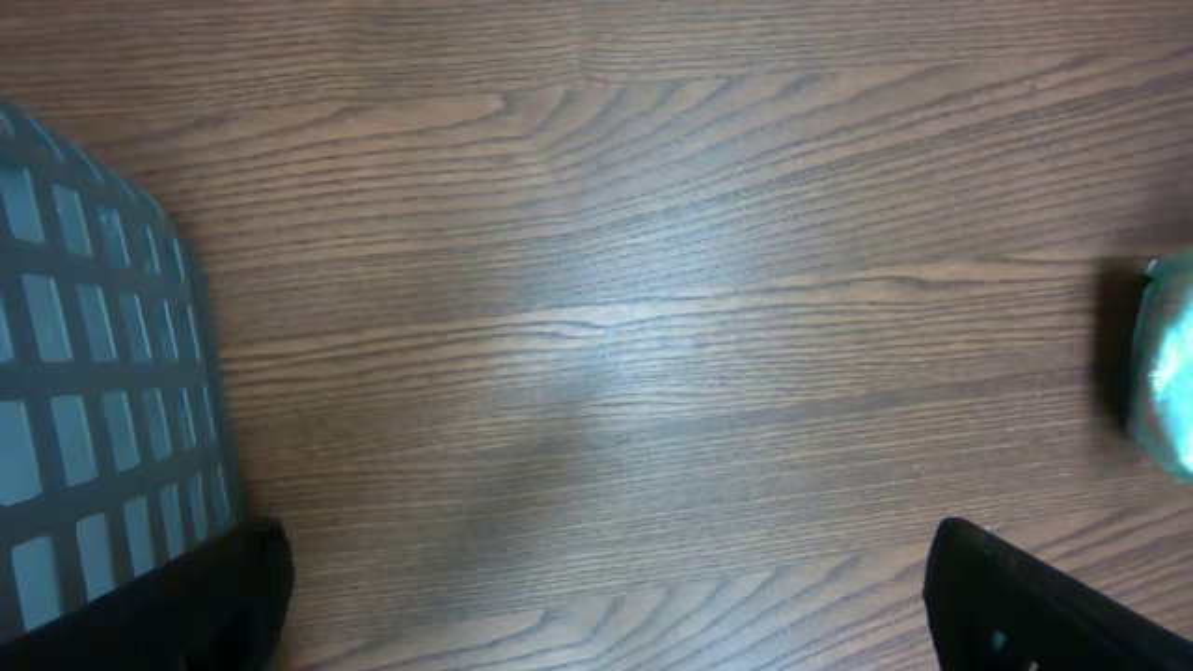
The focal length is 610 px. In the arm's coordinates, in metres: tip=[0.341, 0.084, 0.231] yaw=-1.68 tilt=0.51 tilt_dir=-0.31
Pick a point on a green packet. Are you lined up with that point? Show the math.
Green packet: pixel (1162, 351)
Spot straight below the gripper: (548, 419)
Error right in the image ≈ 0.343 m
Error up in the image ≈ 0.040 m
Image right, in the arm's axes = (cos(yaw), sin(yaw)) = (cos(-1.68), sin(-1.68)) = (-0.109, -0.994)
Image up, in the arm's axes = (-sin(yaw), cos(yaw)) = (0.994, -0.109)
Move = error right × image right + error up × image up = 0.343 × (-0.109, -0.994) + 0.040 × (0.994, -0.109) = (0.002, -0.345) m
Goal = tip + move = (0.341, 0.084) + (0.002, -0.345) = (0.343, -0.261) m
Length of the move = √(0.002² + (-0.345)²) = 0.345 m
Lined up (within 0.02 m)? 0.345 ≥ 0.02, so no
